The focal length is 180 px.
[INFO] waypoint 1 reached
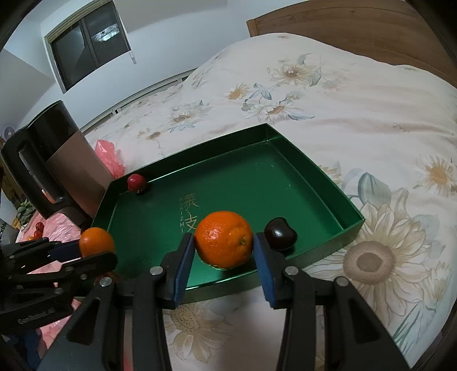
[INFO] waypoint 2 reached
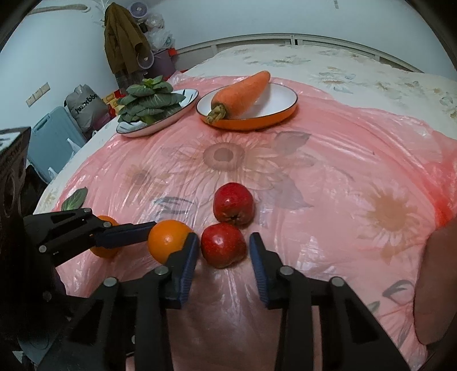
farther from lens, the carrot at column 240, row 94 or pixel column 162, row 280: the carrot at column 240, row 94
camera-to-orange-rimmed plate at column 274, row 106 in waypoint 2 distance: 25 cm
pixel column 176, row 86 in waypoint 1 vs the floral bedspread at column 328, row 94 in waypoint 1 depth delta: 77 cm
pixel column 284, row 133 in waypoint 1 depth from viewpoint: 28 cm
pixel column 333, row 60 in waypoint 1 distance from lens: 35 cm
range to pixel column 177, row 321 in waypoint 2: 10 cm
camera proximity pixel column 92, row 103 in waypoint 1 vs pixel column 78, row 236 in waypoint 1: pixel column 78, row 236 in waypoint 1
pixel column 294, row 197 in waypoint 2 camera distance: 15 cm
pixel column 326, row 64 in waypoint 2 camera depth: 43 cm
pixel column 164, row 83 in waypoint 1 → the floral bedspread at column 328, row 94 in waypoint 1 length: 183 cm
